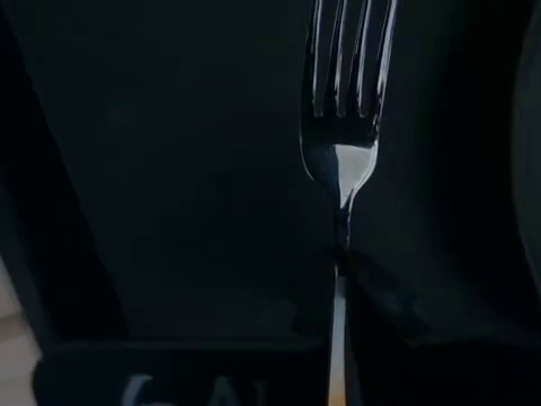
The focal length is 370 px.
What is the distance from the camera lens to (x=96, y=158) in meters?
0.137

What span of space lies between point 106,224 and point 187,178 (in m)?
0.034

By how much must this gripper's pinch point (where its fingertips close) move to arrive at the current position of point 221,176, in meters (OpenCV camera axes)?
(-0.040, -0.030, 0.035)

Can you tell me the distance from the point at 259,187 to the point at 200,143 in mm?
28

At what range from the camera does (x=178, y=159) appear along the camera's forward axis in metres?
0.140

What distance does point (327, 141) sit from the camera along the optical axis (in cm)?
10.4

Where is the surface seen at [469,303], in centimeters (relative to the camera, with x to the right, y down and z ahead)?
(8.9, 4.6, 15.5)

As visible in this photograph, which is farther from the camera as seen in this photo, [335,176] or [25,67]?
[25,67]

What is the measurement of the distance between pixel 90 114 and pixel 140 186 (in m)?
0.030

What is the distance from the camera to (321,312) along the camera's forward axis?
67mm

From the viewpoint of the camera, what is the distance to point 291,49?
0.137 m

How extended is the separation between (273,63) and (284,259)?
0.249 ft

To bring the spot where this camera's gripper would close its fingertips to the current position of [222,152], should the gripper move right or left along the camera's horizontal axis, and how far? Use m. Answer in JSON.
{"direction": "left", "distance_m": 0.039}

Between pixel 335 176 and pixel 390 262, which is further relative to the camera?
pixel 390 262

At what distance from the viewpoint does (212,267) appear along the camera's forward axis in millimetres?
146

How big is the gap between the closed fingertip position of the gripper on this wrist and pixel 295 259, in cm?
4.1

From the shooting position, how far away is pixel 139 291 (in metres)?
0.144

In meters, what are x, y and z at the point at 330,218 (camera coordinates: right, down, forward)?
(0.025, 0.006, 0.147)

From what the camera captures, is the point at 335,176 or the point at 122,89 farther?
the point at 122,89

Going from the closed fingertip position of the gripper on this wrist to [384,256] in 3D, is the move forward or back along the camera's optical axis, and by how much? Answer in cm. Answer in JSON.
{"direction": "forward", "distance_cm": 4.2}

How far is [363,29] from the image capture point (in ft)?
0.334

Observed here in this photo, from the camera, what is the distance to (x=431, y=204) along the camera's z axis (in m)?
0.148

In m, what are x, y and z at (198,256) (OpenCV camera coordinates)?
(-0.027, 0.021, 0.145)

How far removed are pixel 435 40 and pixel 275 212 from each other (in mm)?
95
